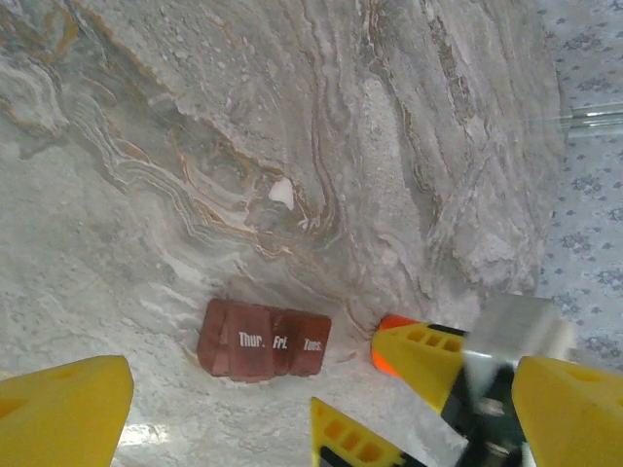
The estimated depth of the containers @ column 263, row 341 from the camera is 207 millimeters.
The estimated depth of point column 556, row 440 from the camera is 77 millimeters.
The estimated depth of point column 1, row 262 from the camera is 150 millimeters.
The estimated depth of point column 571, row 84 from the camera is 680 millimeters.
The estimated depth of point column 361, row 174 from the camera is 299 millimeters.
